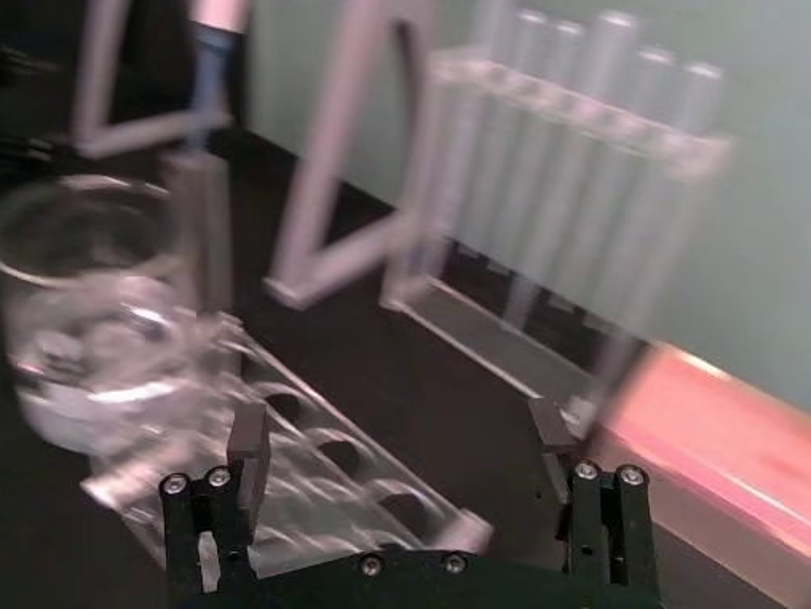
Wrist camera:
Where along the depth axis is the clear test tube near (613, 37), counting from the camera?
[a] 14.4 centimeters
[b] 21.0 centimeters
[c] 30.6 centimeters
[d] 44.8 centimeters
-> [c] 30.6 centimeters
